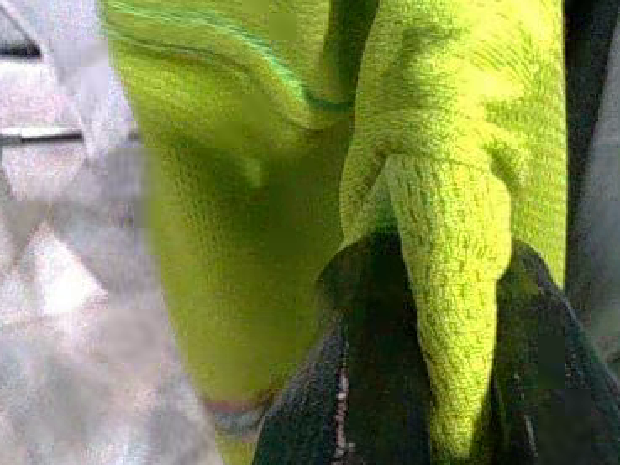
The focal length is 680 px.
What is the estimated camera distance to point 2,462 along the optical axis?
2.498 ft

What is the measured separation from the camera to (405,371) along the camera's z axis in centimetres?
6.1

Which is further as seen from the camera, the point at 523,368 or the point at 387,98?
the point at 387,98

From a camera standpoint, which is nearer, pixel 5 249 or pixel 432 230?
pixel 432 230

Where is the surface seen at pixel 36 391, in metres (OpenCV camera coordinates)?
(-0.310, 0.180, 0.803)

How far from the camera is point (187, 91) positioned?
11.9cm

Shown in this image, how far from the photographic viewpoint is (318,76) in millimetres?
109

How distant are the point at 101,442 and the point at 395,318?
77.9 cm

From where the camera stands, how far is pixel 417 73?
0.08m

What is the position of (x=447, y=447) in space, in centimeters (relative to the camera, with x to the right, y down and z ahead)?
(1.2, 1.9, 6.1)

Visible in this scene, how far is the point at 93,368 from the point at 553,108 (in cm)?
79.9

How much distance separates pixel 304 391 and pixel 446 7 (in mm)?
49

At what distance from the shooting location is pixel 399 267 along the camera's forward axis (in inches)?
2.78

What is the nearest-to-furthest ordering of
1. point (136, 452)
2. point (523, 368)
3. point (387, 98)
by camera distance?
point (523, 368) → point (387, 98) → point (136, 452)

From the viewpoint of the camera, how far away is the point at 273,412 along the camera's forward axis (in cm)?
6.3

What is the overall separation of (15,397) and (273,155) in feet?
2.54

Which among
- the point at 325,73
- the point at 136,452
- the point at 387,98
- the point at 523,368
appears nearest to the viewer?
the point at 523,368

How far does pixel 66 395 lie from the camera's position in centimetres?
80.0

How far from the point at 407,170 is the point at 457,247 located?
0.01 meters

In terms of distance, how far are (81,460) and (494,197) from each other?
784mm

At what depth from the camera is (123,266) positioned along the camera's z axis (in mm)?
893

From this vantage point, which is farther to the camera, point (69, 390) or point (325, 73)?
point (69, 390)

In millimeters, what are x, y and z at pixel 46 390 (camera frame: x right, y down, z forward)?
(-299, 179, 804)
